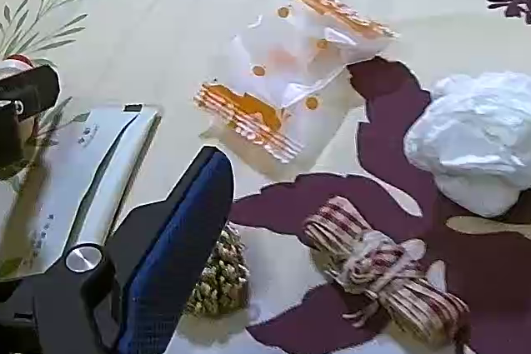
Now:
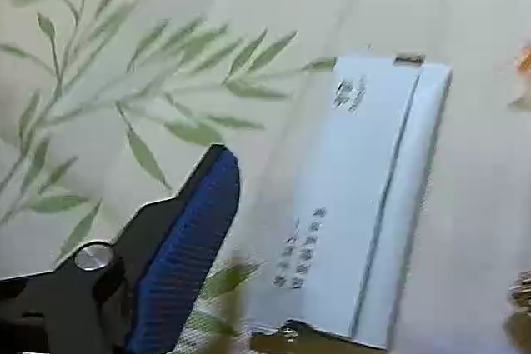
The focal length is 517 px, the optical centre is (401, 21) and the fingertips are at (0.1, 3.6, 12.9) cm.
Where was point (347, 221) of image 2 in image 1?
[54, 242]
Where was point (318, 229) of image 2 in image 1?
[39, 247]
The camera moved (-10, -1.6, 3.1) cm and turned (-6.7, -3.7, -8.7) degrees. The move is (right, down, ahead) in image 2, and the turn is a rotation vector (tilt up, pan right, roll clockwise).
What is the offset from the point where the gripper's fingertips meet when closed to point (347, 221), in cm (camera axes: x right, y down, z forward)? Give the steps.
Match in image 1: (54, 242)
Lens distortion: too large to triangulate
Estimated depth ≈ 12.1 cm
Right of the camera ≈ -1.3 cm
Down from the camera ≈ 5.0 cm
Offset = (right, down, depth) − fingertips = (-1.3, 5.0, 12.1) − (0.1, 3.6, 12.9) = (-1.4, 1.4, -0.8) cm
If I closed now, would that point be between the fingertips? maybe
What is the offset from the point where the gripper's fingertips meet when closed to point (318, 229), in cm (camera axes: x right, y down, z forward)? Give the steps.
Match in image 1: (39, 247)
Lens distortion: too large to triangulate
Estimated depth ≈ 12.1 cm
Right of the camera ≈ -2.1 cm
Down from the camera ≈ 5.2 cm
Offset = (right, down, depth) − fingertips = (-2.1, 5.2, 12.1) − (0.1, 3.6, 12.9) = (-2.2, 1.6, -0.8) cm
If I closed now, would that point be between the fingertips? maybe
